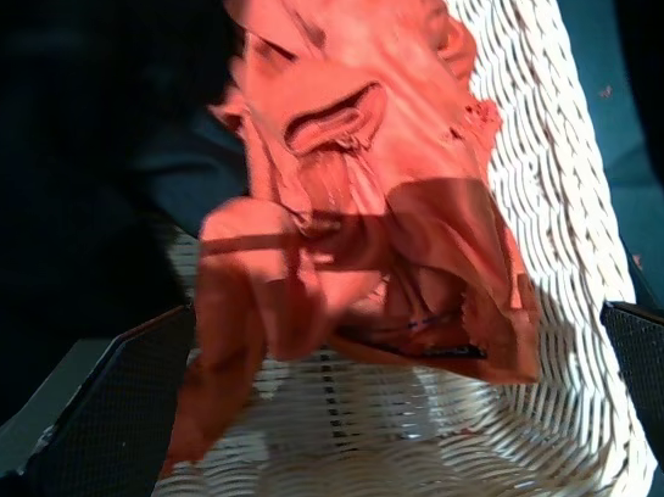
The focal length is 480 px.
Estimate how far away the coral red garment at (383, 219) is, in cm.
17.7
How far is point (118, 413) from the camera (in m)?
0.073
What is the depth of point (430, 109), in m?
0.172
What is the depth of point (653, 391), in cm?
8.9
